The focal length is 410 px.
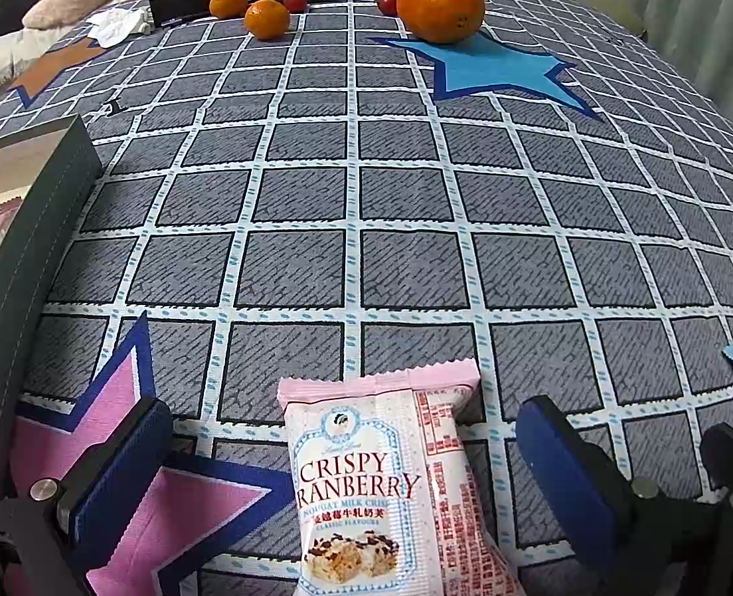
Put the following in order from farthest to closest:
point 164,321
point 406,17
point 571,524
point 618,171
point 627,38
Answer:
1. point 627,38
2. point 406,17
3. point 618,171
4. point 164,321
5. point 571,524

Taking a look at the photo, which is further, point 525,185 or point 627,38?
point 627,38

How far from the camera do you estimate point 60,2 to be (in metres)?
0.710

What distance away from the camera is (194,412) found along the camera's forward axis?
0.363 ft

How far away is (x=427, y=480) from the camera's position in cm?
9.0

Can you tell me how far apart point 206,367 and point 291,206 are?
0.241 ft

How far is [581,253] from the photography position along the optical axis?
0.493 feet

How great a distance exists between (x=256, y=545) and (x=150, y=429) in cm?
4.1

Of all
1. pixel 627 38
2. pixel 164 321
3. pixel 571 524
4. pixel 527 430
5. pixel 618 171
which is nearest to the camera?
pixel 571 524

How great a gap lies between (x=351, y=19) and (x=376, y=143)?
20.4 cm

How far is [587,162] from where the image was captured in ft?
0.622

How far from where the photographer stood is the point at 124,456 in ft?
0.245

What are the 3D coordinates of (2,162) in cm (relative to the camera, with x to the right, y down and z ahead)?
(-20.0, -7.4, 14.9)

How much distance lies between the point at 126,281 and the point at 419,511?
0.415 ft

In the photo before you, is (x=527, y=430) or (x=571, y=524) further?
(x=527, y=430)

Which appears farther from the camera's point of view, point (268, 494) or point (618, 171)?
point (618, 171)

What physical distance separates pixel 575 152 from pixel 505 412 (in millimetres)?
156

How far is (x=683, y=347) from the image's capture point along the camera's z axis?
0.128 meters

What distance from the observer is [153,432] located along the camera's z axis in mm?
91

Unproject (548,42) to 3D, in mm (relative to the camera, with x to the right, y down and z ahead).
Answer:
(175, -237, 303)

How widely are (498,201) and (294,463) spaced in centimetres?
13.1

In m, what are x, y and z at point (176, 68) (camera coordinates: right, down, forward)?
(-0.138, -0.169, 0.243)

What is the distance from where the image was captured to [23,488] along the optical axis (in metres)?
0.087
